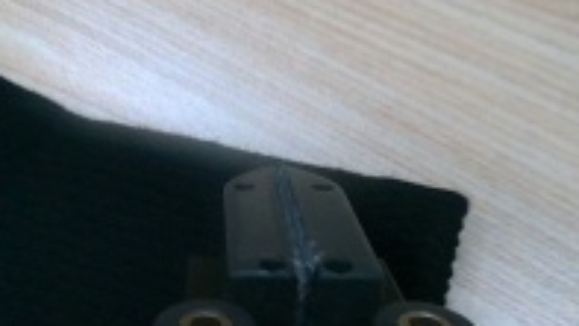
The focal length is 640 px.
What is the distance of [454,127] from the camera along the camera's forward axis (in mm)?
158

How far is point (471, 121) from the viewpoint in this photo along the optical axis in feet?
0.522

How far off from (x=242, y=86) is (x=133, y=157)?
0.038 m

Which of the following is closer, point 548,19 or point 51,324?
point 51,324

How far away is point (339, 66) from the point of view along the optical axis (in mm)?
165

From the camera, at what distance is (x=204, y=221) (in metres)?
0.124

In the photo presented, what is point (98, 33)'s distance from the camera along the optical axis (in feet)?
0.549

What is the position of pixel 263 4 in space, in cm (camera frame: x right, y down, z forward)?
(-0.8, -4.2, 17.4)

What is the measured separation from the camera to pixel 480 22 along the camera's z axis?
174 millimetres

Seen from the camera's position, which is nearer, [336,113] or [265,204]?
[265,204]

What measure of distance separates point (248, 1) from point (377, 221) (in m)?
0.081

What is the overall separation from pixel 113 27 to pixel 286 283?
114 mm

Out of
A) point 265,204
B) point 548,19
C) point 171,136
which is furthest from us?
point 548,19

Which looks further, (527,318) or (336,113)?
(336,113)

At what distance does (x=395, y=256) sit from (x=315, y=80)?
60 millimetres

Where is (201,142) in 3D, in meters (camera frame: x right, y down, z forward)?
(-0.021, -0.005, 0.149)

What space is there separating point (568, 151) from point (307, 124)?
0.199 ft

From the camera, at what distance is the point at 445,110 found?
16.0cm

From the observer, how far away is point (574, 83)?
0.166m

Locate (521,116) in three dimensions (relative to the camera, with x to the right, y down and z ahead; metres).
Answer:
(0.055, -0.011, 0.160)

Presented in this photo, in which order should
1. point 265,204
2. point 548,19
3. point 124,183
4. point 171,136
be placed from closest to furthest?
point 265,204 < point 124,183 < point 171,136 < point 548,19

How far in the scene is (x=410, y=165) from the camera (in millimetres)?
153
